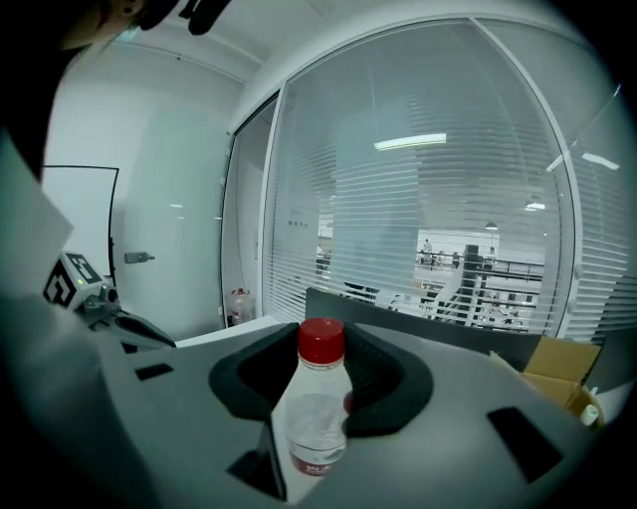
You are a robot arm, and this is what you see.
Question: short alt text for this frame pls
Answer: Gripper at a clear bottle in an office

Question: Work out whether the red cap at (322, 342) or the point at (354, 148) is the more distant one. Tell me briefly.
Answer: My answer is the point at (354, 148).

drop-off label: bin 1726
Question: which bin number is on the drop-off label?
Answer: 1726

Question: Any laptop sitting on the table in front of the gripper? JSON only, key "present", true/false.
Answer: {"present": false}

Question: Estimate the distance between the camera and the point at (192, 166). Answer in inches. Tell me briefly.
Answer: Close to 41.9 in.

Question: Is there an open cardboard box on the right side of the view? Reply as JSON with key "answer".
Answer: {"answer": "yes"}

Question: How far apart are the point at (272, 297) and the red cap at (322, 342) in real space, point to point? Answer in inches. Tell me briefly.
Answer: Roughly 31.7 in.

